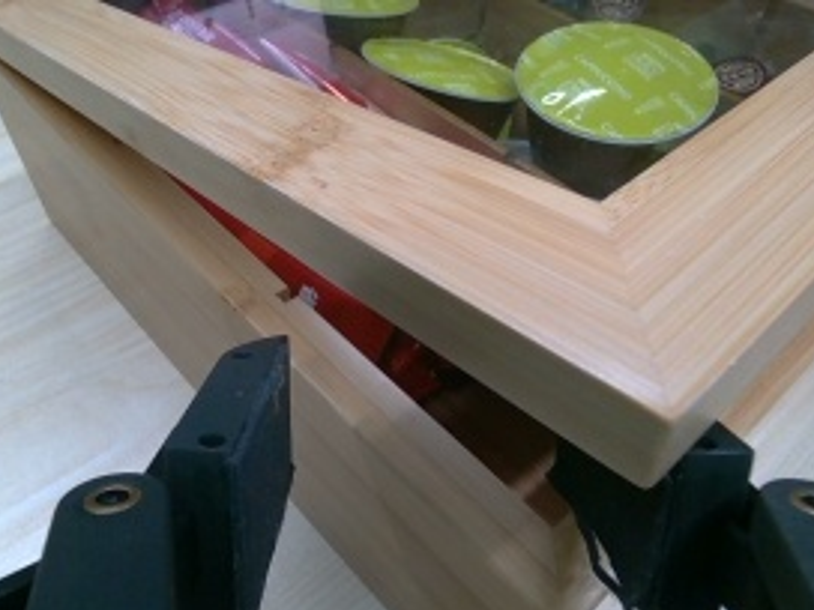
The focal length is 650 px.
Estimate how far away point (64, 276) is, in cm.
23.4
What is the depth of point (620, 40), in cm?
18.3
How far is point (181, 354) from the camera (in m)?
0.192
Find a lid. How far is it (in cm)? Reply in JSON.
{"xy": [617, 82], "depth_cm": 17.2}
